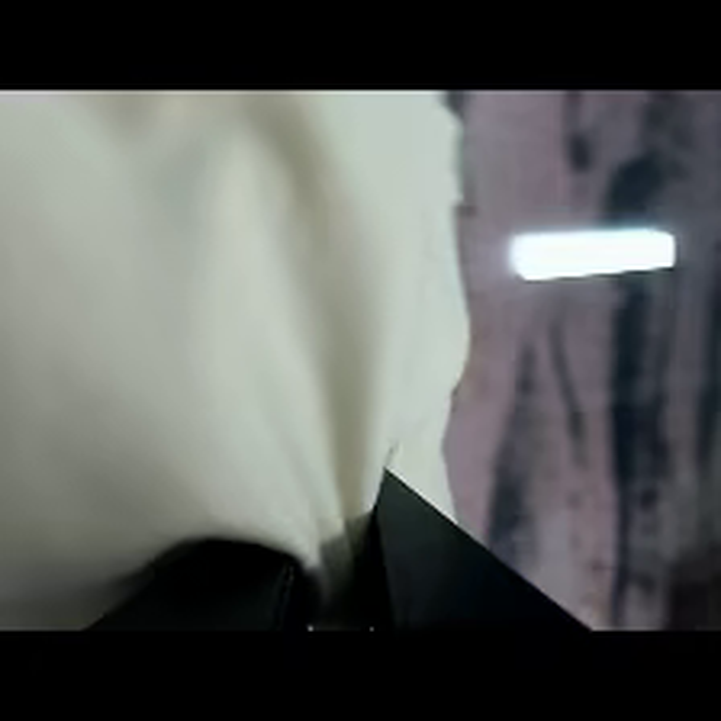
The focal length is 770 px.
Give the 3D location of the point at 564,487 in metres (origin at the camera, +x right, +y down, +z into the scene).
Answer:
(0.108, 0.054, 0.366)

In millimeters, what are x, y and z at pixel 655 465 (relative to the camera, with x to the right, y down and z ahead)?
(167, 48, 404)

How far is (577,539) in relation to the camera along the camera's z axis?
37.1 cm

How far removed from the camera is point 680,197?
420 millimetres

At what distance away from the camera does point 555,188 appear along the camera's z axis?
36.4cm

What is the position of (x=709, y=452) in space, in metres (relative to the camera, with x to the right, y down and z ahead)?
(0.209, 0.044, 0.432)

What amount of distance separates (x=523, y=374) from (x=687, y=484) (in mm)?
139

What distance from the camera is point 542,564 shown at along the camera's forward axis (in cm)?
35.8

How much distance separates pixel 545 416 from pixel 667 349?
0.101m

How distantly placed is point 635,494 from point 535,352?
102 millimetres

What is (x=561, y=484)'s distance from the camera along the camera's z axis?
1.198ft

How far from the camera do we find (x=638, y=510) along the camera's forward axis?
0.397 metres

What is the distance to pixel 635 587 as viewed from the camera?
0.395m

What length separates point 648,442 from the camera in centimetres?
40.2

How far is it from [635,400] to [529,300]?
9.0cm

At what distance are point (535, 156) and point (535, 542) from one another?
17.8 cm

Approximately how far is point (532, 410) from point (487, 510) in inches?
2.03

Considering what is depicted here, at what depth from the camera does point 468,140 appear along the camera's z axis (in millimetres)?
334
